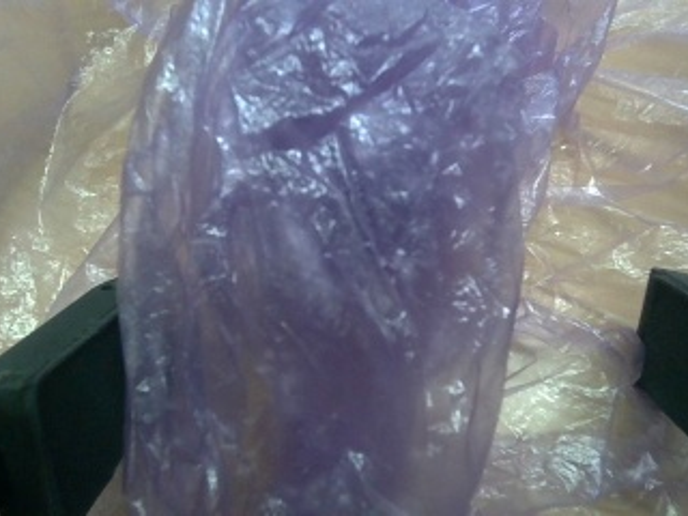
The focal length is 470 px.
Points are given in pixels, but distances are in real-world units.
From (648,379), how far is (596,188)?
0.047 meters

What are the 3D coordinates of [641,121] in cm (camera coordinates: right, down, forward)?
(7.5, -3.4, 11.4)

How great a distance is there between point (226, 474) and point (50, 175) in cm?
9.7

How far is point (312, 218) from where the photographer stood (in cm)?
6.8

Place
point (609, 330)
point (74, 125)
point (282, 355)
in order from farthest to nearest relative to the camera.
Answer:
1. point (74, 125)
2. point (609, 330)
3. point (282, 355)

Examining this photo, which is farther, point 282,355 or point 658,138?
point 658,138

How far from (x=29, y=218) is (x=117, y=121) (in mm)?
35

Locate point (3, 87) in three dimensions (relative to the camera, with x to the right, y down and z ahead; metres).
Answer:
(-0.098, -0.050, 0.138)

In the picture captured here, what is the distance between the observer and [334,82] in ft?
0.240

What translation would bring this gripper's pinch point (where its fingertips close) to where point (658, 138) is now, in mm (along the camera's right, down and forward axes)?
(66, -36, 1)

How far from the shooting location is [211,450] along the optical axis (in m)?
0.066

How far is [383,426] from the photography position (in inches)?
2.64

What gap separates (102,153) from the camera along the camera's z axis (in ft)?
0.413

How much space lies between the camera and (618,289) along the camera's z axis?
0.100 metres

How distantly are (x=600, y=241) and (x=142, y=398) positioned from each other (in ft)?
0.321

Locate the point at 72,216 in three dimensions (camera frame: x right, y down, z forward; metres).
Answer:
(-0.067, -0.010, 0.117)

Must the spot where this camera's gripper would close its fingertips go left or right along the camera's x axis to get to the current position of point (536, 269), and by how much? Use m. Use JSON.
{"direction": "right", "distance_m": 0.023}

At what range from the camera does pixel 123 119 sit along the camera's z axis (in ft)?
0.430

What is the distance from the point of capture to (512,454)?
0.084 m

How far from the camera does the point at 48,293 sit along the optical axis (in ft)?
0.353

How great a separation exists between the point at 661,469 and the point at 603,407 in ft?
0.043

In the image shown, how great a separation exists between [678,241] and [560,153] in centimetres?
3.5

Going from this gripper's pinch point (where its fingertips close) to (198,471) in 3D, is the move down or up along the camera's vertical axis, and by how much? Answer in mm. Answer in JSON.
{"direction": "down", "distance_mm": 24}

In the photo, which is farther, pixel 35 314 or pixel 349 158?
pixel 35 314

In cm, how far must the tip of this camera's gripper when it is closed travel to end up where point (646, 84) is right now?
8.1

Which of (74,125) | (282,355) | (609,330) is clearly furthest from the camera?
(74,125)

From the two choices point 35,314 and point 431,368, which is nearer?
point 431,368
